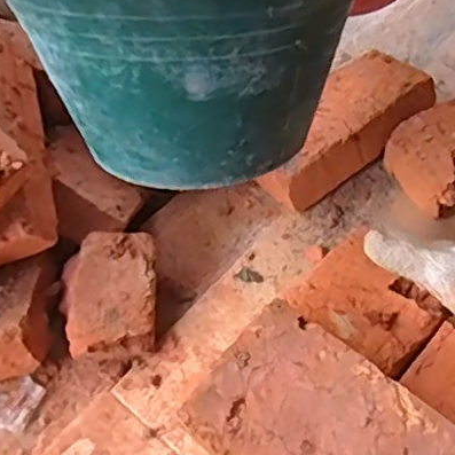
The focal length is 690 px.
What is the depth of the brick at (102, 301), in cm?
60.6
